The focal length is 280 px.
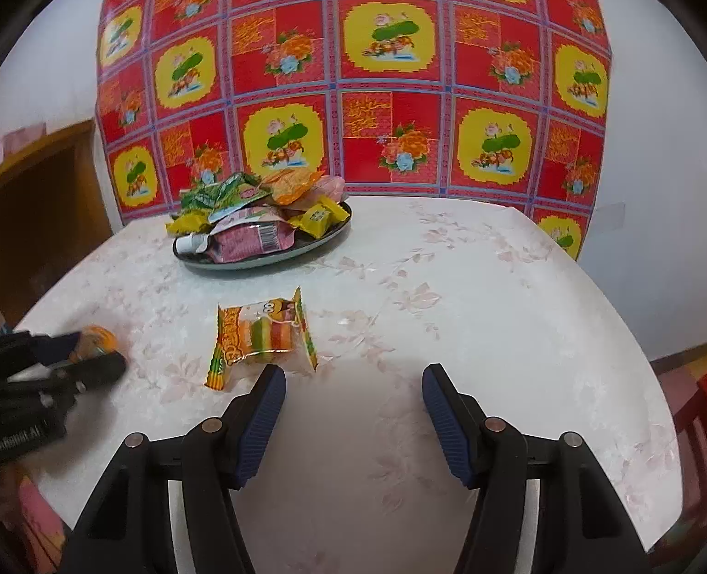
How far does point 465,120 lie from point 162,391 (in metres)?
0.420

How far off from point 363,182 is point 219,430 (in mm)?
362

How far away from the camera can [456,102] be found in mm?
294

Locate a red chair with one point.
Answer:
(703, 401)

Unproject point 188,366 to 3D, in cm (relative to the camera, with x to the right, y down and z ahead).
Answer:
(-9.4, 4.4, 13.5)

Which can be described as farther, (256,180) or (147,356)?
(256,180)

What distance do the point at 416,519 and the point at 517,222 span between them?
0.292m

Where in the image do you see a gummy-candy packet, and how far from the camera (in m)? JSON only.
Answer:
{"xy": [262, 337], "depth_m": 0.127}

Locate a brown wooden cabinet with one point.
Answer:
(36, 207)

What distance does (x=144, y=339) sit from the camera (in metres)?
0.152

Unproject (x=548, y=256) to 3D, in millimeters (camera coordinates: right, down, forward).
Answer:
(172, -29, 206)

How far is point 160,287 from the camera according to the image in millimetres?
204

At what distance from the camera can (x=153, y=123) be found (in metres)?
0.314

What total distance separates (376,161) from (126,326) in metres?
0.344

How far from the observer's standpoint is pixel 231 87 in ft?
0.966

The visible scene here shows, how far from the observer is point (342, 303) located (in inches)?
7.01

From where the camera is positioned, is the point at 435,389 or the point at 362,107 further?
the point at 362,107

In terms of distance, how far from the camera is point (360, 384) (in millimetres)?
127

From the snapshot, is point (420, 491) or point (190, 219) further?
point (190, 219)

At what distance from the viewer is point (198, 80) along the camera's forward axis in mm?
281
